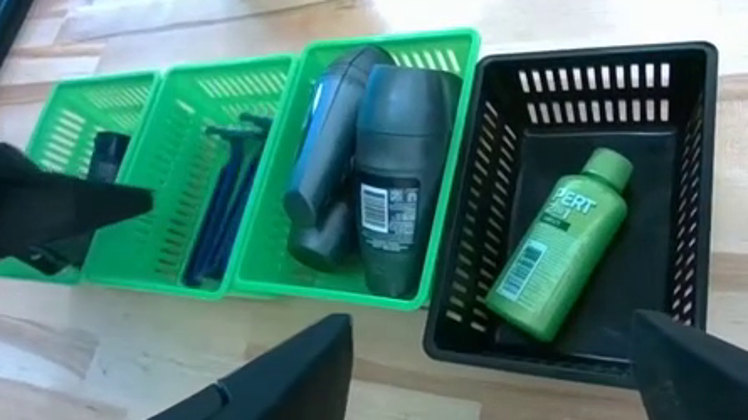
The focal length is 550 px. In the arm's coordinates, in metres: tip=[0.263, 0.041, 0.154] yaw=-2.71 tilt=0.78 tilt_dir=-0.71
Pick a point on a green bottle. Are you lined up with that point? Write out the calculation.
Green bottle: at (550, 266)
Spot straight below the gripper: (593, 388)
Error right in the image ≈ -0.020 m
Error up in the image ≈ 0.059 m
Image right, in the arm's axes = (cos(yaw), sin(yaw)) = (cos(-2.71), sin(-2.71)) = (-0.908, -0.418)
Image up, in the arm's axes = (-sin(yaw), cos(yaw)) = (0.418, -0.908)
Move = error right · image right + error up · image up = -0.020 · (-0.908, -0.418) + 0.059 · (0.418, -0.908) = (0.043, -0.045) m
Goal = tip + move = (0.263, 0.041) + (0.043, -0.045) = (0.306, -0.004) m
Distance to move = √(0.043² + (-0.045)²) = 0.062 m
Lined up (within 0.02 m)? 0.062 ≥ 0.02, so no
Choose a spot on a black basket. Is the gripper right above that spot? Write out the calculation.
Black basket: at (568, 101)
Spot straight below the gripper: (593, 388)
Error right in the image ≈ -0.007 m
Error up in the image ≈ 0.150 m
Image right, in the arm's axes = (cos(yaw), sin(yaw)) = (cos(-2.71), sin(-2.71)) = (-0.908, -0.418)
Image up, in the arm's axes = (-sin(yaw), cos(yaw)) = (0.418, -0.908)
Move = error right · image right + error up · image up = -0.007 · (-0.908, -0.418) + 0.150 · (0.418, -0.908) = (0.069, -0.133) m
Goal = tip + move = (0.263, 0.041) + (0.069, -0.133) = (0.332, -0.092) m
Distance to move = √(0.069² + (-0.133)²) = 0.150 m
Lined up (within 0.02 m)? 0.150 ≥ 0.02, so no
